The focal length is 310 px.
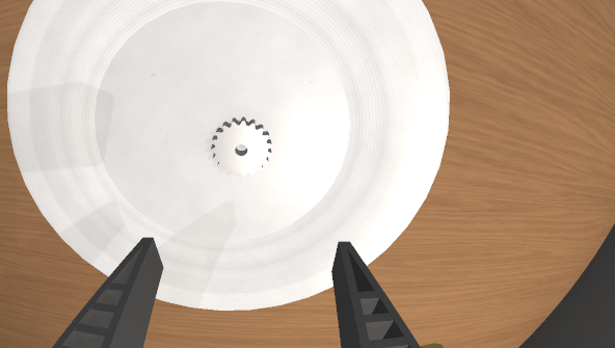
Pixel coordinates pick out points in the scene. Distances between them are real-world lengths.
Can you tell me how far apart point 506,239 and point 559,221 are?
9.2cm

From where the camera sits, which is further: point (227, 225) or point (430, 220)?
point (430, 220)

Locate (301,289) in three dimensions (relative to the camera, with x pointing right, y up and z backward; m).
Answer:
(-0.004, -0.085, -0.217)

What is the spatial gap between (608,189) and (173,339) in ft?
1.798

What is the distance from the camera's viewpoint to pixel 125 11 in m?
0.123

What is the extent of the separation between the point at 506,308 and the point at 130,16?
498 millimetres

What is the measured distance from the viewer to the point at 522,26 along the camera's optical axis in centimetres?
16.4

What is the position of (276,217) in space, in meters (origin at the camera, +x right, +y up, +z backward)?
(-0.021, -0.029, -0.202)

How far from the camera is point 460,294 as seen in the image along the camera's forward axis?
0.293 meters

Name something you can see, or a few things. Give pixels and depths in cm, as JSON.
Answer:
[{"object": "gear", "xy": [246, 138], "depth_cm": 16.6}, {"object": "plate", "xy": [206, 59], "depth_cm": 14.8}]

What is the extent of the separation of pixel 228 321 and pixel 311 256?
117 millimetres

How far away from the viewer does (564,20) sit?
16.3cm

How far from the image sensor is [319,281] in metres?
0.216

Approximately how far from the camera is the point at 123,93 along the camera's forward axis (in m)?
0.147

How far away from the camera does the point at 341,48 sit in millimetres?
154

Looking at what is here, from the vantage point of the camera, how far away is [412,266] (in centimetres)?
25.4

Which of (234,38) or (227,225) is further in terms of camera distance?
(227,225)
